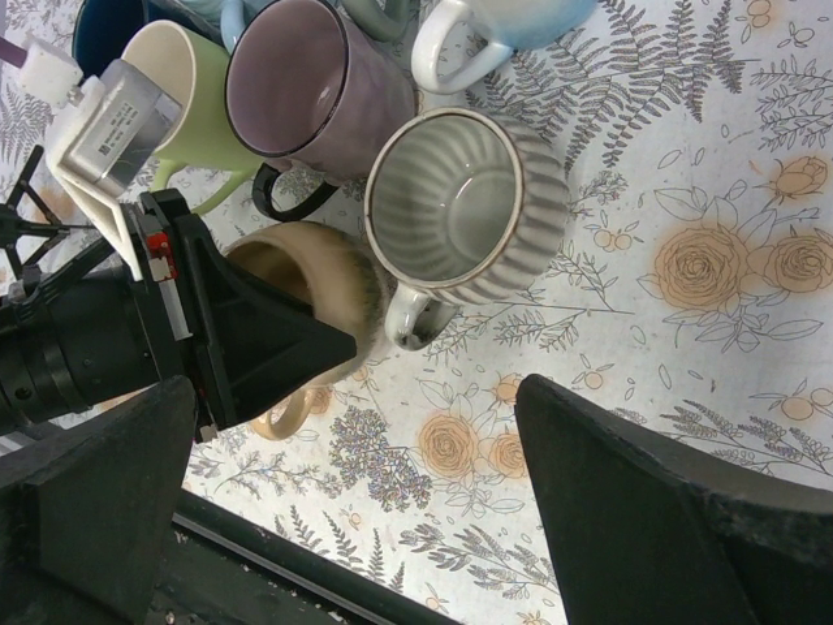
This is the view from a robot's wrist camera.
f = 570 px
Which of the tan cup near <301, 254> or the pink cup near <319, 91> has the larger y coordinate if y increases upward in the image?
the pink cup
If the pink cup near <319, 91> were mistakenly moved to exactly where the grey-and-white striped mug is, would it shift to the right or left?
right
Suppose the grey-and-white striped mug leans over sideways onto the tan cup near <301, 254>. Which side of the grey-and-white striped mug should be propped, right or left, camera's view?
left
